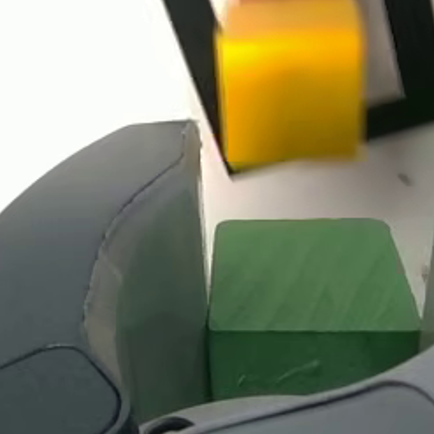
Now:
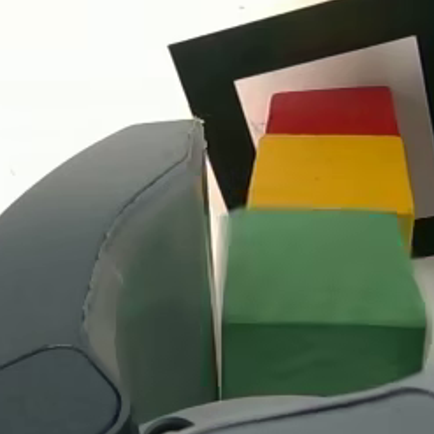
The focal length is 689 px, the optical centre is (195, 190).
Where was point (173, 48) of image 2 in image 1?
out of view
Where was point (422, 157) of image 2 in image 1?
[375, 39]
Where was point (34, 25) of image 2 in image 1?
out of view
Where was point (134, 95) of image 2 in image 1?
out of view
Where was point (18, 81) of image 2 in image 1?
out of view
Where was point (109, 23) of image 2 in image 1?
out of view
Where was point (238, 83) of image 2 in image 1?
out of view
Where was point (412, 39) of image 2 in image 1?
out of view
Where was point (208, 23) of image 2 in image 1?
out of view
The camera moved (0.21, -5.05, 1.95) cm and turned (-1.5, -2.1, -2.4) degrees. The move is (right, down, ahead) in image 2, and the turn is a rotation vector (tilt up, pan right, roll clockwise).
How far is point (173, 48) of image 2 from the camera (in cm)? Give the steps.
Match in image 1: out of view, so can't triangulate
Estimated depth ≈ 23.5 cm
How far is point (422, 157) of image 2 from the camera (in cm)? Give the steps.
Match in image 1: (375, 39)
Lens distortion: small
Without the rotation = (375, 39) rotated by (1.5, 2.1, 2.4) degrees = (410, 27)
Disparity in y = 27 - 157 = -130 px
Pixels from centre = 27 - 190 = -163 px
Depth = (focal length * move down - pixels from centre * move ahead) / disparity = (689 * (-5.05) - (-163) * 1.95) / (-130) = (-3479.45 - (-317.85)) / (-130) = -3161.6 / (-130) = 24.3 cm
